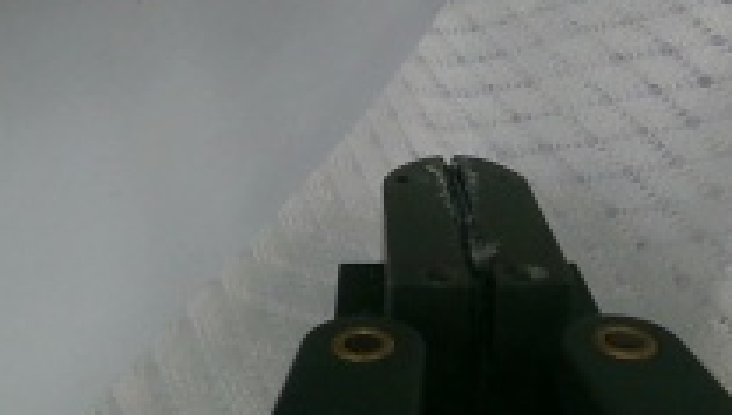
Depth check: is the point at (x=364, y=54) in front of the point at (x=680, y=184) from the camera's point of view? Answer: no
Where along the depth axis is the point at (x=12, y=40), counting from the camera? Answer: 202 mm
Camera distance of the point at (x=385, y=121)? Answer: 153 mm
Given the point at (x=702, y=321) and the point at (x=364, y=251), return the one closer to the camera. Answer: the point at (x=702, y=321)
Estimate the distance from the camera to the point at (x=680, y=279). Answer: 113 mm
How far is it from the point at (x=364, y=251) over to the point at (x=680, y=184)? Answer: 56 mm
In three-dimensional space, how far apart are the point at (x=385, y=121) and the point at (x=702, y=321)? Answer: 71 mm
